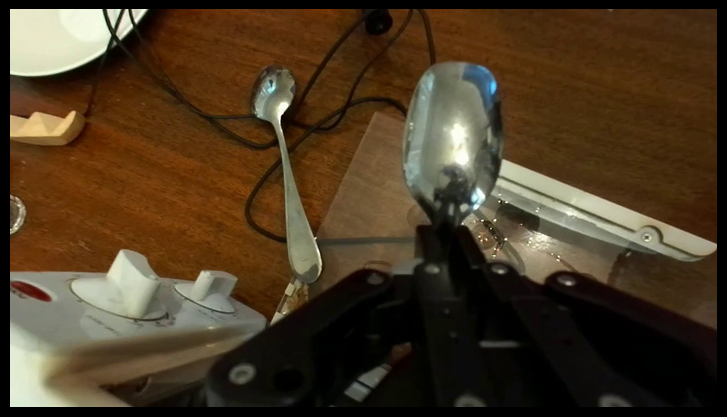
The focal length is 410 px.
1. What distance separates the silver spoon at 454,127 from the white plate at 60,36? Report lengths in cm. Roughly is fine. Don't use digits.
Forty-one centimetres
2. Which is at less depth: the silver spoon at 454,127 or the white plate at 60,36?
The silver spoon
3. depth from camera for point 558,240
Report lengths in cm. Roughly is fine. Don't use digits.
Thirty centimetres
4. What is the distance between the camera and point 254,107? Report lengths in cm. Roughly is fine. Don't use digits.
Thirty-four centimetres
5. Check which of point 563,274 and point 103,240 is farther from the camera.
Point 103,240
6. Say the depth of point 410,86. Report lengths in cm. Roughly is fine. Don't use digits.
Thirty-four centimetres
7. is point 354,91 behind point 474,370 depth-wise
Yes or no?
Yes
